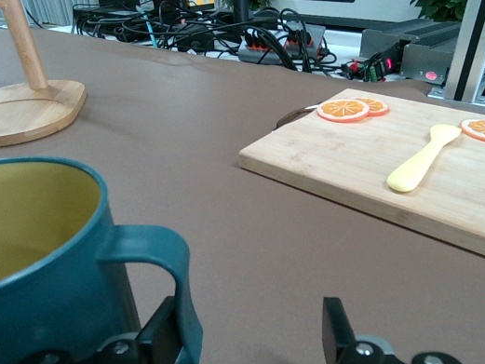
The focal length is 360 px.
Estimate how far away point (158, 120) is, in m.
0.439
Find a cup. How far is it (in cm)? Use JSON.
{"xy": [53, 289], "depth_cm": 9.8}
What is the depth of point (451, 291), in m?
0.215
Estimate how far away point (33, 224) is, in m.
0.146
